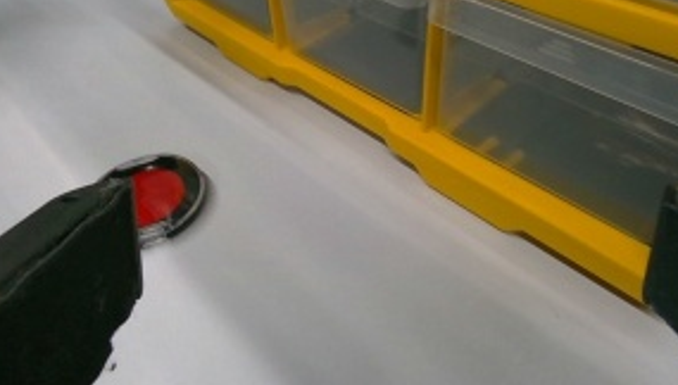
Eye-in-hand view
Question: Which of the organizer at (455,167) and pixel (614,1) is at the front, depth-wise?
Answer: pixel (614,1)

Question: How far does the disc lie from the point of view of this shot? In mm, please. Just the number.
Answer: 269

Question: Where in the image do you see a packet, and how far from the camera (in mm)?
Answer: No packet in this image

